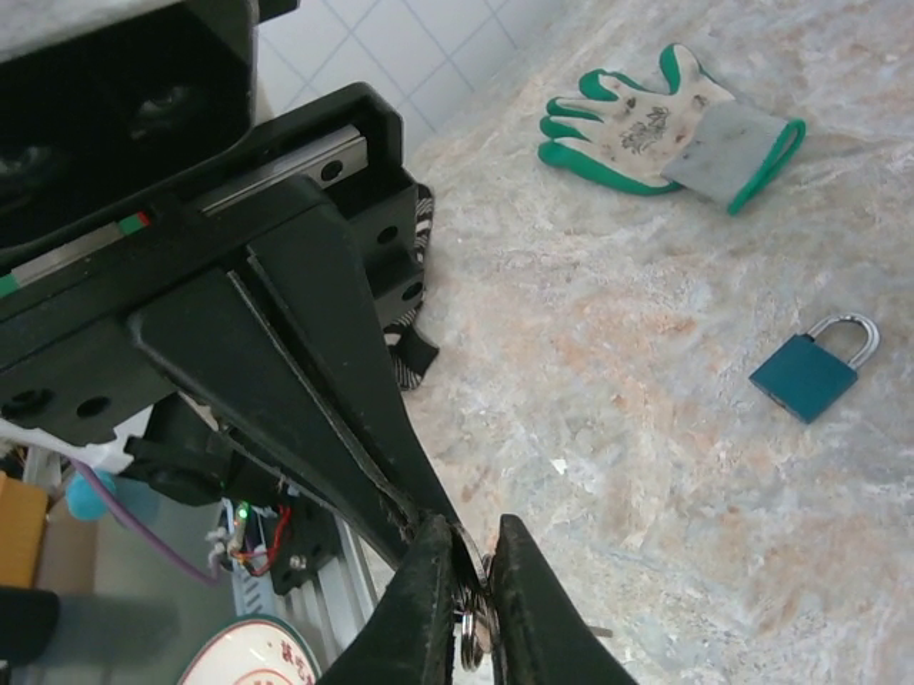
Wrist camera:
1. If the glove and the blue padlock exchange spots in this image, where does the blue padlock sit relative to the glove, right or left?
left
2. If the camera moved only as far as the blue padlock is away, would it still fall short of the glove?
yes
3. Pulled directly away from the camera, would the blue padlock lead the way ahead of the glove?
no
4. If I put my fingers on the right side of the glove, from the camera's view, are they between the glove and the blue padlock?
yes
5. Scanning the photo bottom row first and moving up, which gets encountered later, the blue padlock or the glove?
the glove
